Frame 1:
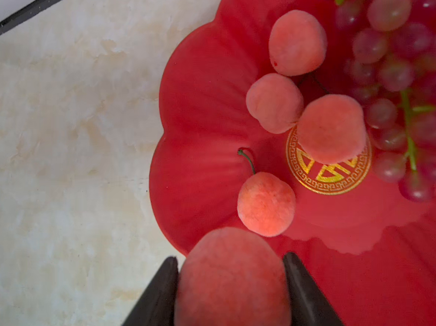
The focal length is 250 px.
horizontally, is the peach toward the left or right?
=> right
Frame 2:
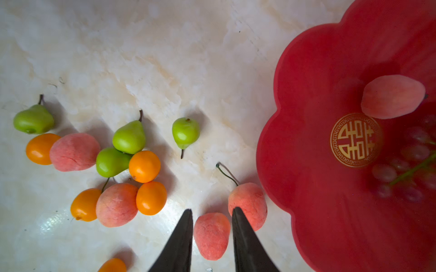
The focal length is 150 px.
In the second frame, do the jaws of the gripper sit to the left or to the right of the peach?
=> right
